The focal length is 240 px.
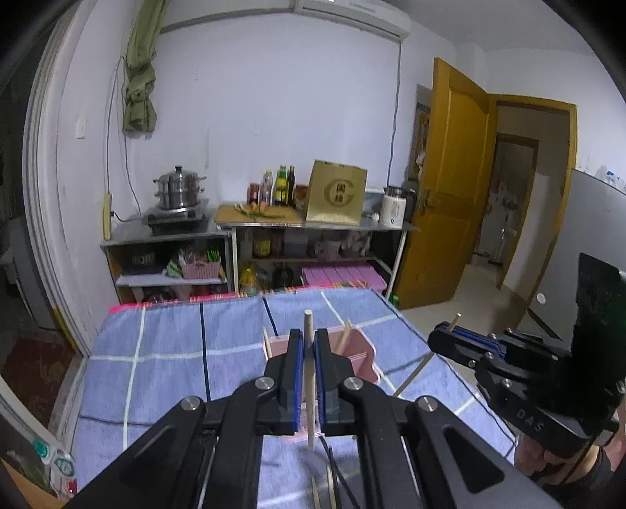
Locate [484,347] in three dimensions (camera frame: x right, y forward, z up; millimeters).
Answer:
(121, 128, -50)

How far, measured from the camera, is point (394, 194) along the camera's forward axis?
1.292 m

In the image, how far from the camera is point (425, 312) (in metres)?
1.862

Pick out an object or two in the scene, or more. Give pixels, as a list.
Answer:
- upright chopstick [309,376]

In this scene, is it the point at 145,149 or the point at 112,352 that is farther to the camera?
the point at 145,149

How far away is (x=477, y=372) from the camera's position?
0.116 m

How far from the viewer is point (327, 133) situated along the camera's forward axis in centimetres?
142.3

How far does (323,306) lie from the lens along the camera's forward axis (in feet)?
2.058

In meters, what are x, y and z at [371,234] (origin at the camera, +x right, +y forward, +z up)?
(0.459, 1.743, 0.296)

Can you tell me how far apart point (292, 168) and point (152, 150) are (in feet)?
3.124

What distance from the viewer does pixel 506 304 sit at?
208.0 centimetres

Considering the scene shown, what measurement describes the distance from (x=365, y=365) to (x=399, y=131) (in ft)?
5.883

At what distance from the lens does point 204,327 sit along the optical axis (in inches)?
19.62

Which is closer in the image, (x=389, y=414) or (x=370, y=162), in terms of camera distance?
(x=389, y=414)

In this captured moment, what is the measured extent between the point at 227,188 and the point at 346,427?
1594mm

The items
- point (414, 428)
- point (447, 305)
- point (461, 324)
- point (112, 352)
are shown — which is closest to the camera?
point (414, 428)

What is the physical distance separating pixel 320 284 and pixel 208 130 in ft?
4.001

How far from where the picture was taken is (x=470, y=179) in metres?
1.457
